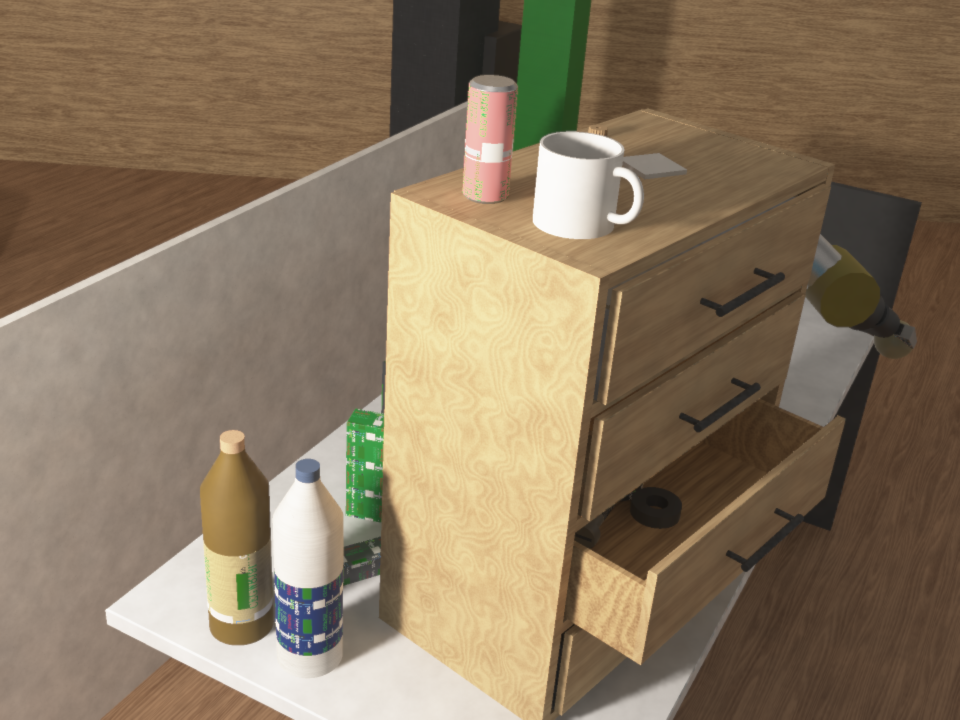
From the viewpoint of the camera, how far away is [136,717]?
2.180 m

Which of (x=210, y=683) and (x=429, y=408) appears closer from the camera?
(x=429, y=408)

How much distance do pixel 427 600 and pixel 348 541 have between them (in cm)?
27.4

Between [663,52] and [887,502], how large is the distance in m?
2.170

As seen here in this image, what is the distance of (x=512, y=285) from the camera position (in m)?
1.206

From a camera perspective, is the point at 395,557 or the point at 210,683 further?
the point at 210,683

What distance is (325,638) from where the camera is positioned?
1468 mm

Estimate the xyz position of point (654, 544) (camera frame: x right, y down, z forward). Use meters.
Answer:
(0.232, 0.245, 1.504)

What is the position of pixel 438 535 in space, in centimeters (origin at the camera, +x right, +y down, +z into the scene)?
(-5.3, 22.4, 144.1)

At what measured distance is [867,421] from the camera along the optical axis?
10.869 feet

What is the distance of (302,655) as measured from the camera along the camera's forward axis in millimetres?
1472

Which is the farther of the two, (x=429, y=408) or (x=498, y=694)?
(x=498, y=694)

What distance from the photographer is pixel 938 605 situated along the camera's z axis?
262.1cm

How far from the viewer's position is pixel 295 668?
1.486m

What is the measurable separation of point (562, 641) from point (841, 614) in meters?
1.392

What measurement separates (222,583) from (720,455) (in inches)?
29.42

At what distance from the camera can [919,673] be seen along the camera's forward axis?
2.424 metres
